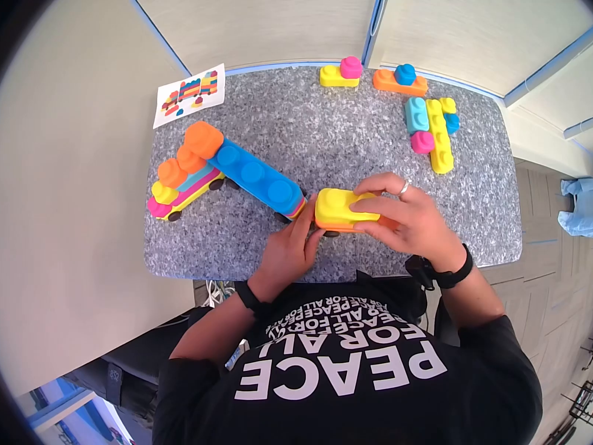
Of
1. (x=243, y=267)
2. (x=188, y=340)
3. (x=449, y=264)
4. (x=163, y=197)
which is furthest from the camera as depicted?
(x=243, y=267)

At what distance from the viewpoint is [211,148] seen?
28.4cm

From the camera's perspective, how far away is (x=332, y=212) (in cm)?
29.7

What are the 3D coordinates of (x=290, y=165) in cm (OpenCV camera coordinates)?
(-1.3, -11.7, 45.8)

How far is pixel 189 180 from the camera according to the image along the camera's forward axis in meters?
0.388

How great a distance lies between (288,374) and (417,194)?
0.836 feet

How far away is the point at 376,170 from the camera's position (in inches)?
17.24

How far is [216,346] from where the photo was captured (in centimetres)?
33.7

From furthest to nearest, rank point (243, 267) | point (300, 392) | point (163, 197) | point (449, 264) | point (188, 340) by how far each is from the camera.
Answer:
1. point (243, 267)
2. point (163, 197)
3. point (188, 340)
4. point (449, 264)
5. point (300, 392)

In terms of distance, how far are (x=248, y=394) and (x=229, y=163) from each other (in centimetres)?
28.2

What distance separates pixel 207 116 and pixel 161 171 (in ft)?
0.747

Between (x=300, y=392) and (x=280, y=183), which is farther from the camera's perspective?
(x=280, y=183)

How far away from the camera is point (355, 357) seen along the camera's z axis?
8.57 inches

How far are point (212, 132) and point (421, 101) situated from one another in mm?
431

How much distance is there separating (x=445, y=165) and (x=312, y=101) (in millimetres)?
321

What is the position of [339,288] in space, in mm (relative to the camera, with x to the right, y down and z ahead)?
(92, 143, 476)

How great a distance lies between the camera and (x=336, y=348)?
0.238 meters

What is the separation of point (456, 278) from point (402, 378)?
0.607 feet

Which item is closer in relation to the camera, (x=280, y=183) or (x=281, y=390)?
(x=281, y=390)

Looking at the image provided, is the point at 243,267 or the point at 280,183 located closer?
the point at 280,183

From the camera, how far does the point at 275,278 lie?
1.228ft

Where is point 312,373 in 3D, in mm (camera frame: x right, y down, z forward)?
(13, 160, 203)

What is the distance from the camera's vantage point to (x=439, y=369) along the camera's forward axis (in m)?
0.171
